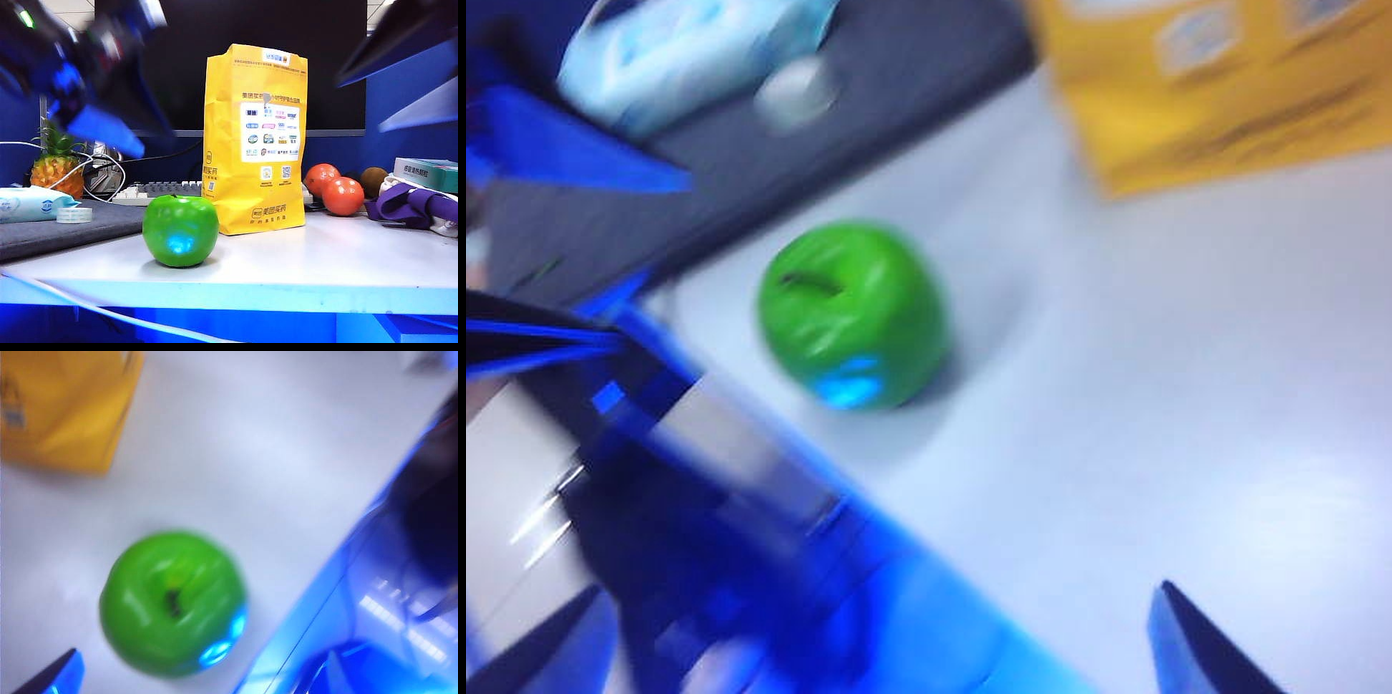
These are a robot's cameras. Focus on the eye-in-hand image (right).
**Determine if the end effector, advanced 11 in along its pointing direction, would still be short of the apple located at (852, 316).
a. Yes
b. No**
b.

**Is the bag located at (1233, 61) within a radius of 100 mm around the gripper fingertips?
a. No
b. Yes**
a.

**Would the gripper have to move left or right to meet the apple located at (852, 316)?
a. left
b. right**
a.

